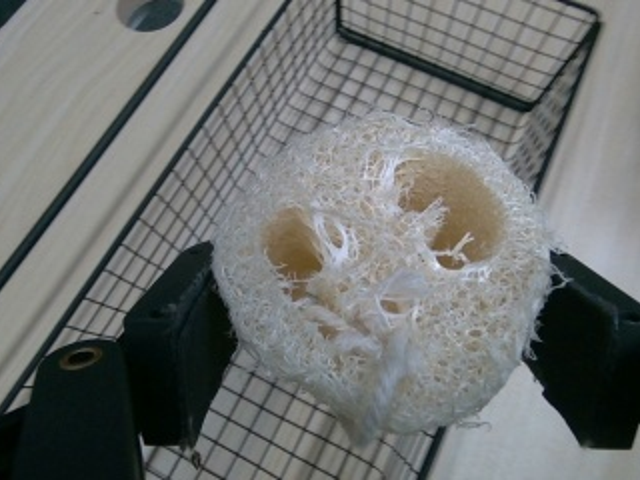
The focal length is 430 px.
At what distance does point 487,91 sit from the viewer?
11.09 inches

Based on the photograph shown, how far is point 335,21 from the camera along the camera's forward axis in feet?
0.984

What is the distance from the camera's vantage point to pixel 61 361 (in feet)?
0.212

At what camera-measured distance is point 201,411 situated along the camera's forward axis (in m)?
0.076

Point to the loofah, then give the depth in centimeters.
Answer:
(385,271), 6.4 centimeters

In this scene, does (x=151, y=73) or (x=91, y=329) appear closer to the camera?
(x=91, y=329)

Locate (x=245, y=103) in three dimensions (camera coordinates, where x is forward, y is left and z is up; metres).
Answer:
(0.283, 0.049, 0.089)

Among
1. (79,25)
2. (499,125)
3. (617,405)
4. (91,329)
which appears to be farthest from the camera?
(79,25)

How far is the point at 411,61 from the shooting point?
0.291 meters

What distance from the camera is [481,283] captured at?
0.201 feet

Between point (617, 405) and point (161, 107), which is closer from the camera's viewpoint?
point (617, 405)

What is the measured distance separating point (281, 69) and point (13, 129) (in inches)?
7.10

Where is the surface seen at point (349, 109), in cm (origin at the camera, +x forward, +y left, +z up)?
(28.4, -1.9, 8.6)

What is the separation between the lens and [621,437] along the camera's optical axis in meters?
0.070

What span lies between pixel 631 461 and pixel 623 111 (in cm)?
21.2

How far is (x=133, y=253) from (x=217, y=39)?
0.524 ft

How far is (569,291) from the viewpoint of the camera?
74 mm

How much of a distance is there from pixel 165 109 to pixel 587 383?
0.283 metres
